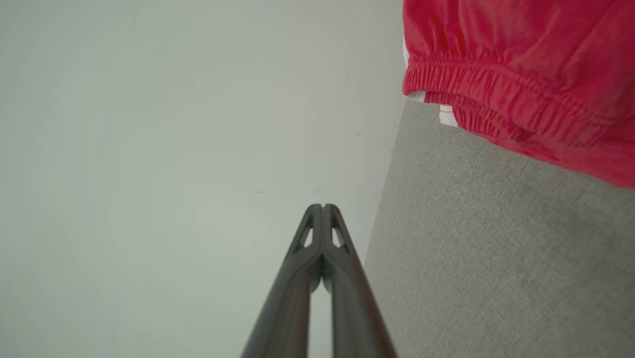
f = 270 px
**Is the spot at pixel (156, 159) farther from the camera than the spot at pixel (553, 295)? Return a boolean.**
true

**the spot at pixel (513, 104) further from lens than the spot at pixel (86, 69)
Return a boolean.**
false

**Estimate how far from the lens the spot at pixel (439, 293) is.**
0.219 m

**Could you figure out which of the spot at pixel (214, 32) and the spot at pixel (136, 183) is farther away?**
the spot at pixel (136, 183)

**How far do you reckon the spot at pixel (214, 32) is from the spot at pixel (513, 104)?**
0.486 m

